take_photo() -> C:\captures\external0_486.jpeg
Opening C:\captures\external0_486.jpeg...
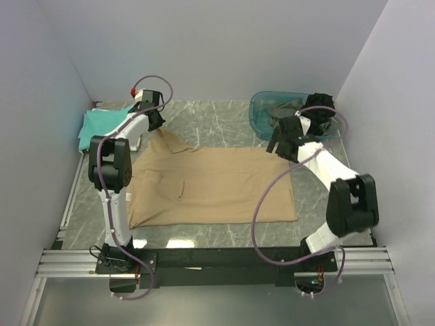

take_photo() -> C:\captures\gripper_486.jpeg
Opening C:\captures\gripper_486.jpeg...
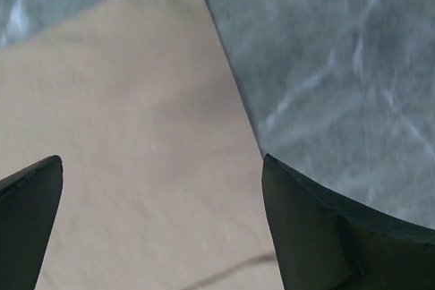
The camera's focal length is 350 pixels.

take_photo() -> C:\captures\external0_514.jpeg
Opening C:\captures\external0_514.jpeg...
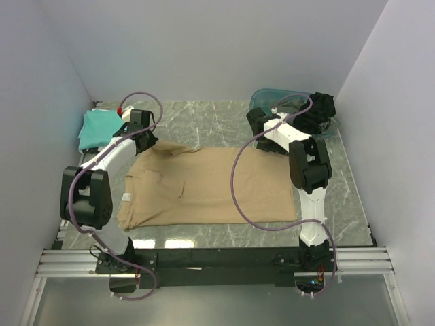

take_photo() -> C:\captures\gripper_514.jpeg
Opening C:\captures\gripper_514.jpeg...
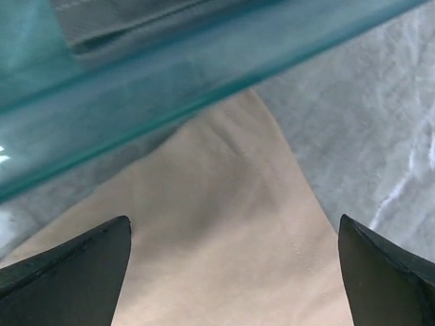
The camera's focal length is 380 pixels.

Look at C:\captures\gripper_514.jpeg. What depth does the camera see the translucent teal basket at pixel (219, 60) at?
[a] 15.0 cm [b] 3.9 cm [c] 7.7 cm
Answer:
a
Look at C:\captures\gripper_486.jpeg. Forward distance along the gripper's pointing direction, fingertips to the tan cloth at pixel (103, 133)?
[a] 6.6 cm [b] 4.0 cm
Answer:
a
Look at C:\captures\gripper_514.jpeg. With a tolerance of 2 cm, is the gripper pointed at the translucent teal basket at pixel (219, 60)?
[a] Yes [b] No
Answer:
b
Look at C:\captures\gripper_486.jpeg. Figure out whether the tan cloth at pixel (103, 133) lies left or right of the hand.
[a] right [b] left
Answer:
b
